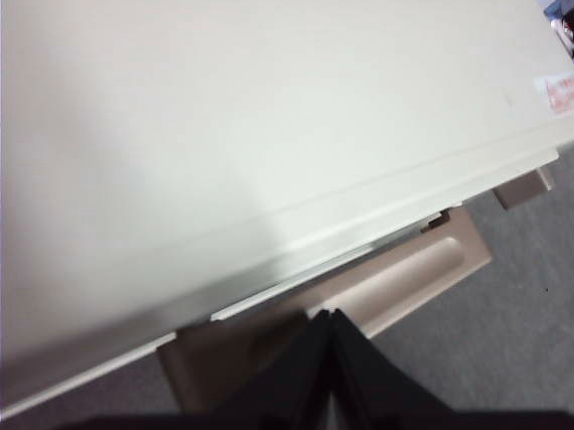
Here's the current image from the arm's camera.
forward reach from the fingertips to the handle at <403, 282> (centimetres) ... 3
lateral correction for the handle at <403, 282> ... right
